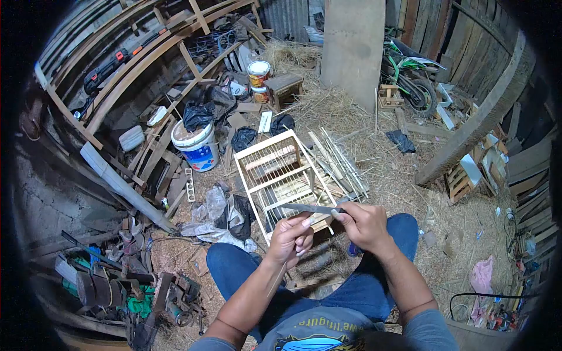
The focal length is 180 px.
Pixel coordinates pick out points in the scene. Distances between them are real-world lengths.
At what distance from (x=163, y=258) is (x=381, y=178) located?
58.79 inches

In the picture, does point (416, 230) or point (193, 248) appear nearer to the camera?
point (416, 230)

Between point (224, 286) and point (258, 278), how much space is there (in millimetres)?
235

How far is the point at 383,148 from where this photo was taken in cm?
116.5

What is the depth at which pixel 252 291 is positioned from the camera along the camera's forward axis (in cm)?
33.0

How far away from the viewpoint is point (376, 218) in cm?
31.1

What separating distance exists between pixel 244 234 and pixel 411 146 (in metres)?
1.29

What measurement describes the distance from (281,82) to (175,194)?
1.18 metres

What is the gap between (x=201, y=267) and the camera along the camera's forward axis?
900 millimetres

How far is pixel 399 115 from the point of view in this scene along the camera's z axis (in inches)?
49.17

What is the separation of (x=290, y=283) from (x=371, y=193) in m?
0.72

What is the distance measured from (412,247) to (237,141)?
1.26 meters

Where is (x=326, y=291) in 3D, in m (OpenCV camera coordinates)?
(0.154, 0.439, 0.605)

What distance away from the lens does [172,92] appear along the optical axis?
3.408 ft

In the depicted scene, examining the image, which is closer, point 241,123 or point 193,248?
point 193,248

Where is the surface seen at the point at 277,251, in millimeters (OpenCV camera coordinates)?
(-21, 135, 324)

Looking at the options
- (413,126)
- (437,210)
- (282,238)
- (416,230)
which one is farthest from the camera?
(413,126)

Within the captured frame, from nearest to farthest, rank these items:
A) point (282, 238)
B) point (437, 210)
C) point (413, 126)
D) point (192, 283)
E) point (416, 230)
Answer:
1. point (282, 238)
2. point (416, 230)
3. point (192, 283)
4. point (437, 210)
5. point (413, 126)

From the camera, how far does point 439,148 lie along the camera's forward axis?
1086 millimetres

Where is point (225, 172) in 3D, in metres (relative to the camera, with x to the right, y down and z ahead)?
(-0.446, -0.058, 1.245)

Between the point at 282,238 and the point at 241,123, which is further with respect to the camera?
the point at 241,123

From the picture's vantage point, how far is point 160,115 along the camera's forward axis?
919 mm

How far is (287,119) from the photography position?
129.6 cm
